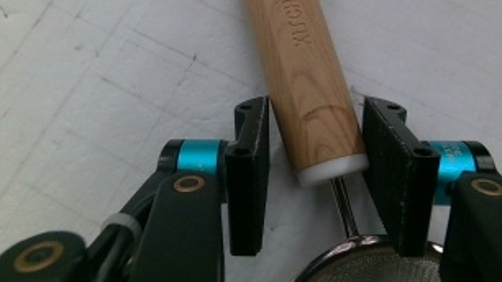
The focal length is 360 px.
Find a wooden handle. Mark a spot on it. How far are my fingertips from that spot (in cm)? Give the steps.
Where the fingertips would meet: pixel (312, 133), depth ≈ 11.4 cm
Wooden handle: pixel (309, 95), depth ≈ 9.6 cm
Ahead = object depth − fingertip depth = 9.6 − 11.4 = -1.8 cm
Right of the fingertips ≈ -0.2 cm
Down from the fingertips ≈ -1.1 cm
Straight-line distance = √(ahead² + right² + down²) = √((-1.8)² + (-0.2)² + (-1.1)²) = 2.1 cm
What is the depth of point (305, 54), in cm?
9.9
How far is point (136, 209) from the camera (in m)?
0.069
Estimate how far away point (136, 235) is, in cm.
6.5
